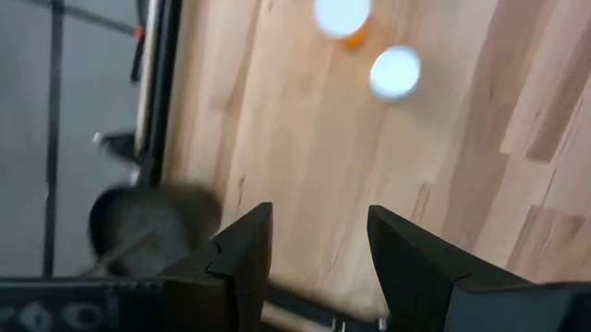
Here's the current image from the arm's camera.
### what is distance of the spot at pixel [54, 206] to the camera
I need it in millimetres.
1608 millimetres

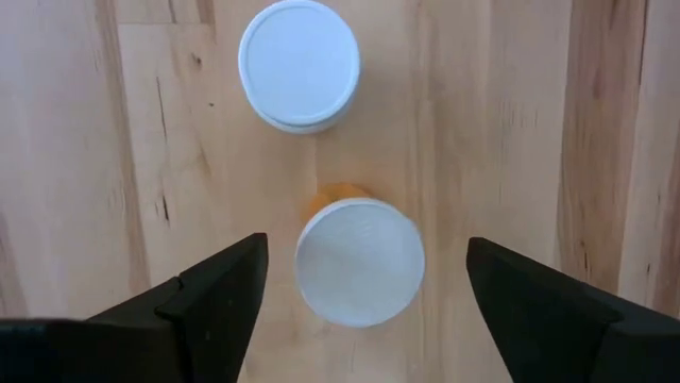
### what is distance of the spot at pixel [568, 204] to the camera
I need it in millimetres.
192 millimetres

